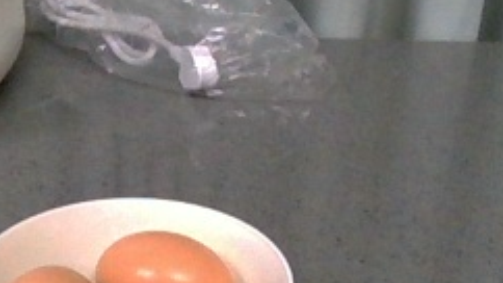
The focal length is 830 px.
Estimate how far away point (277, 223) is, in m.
0.43
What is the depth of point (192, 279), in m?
0.32
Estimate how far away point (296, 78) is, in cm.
59.4
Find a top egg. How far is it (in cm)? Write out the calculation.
Pixel: (150, 271)
Endpoints: (96, 272), (231, 275)
Apparent span = sqrt((231 - 96)**2 + (275 - 272)**2) = 135 px
Physical span ~ 5.4 cm
Distance = focal length * physical span / apparent span = 830 * 5.4 / 135 = 33.2 cm
